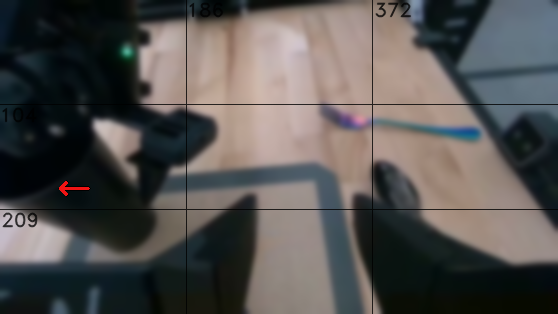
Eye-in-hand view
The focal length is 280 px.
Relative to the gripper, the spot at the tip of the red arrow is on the left.
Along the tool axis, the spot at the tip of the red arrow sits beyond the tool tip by 7.5 cm.
